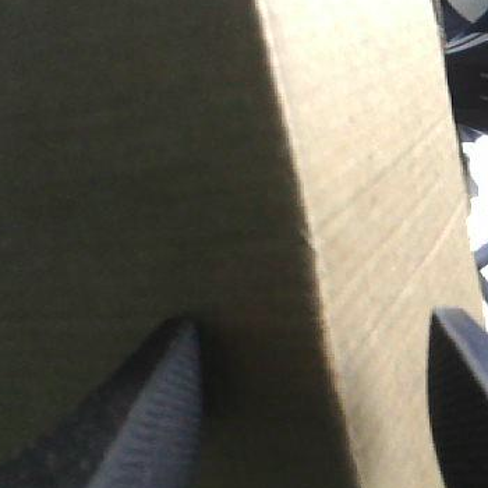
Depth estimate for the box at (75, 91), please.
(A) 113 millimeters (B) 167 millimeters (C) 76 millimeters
A
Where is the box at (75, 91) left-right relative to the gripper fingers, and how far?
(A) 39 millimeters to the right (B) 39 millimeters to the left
B
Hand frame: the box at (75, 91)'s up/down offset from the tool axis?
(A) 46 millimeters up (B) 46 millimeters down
A
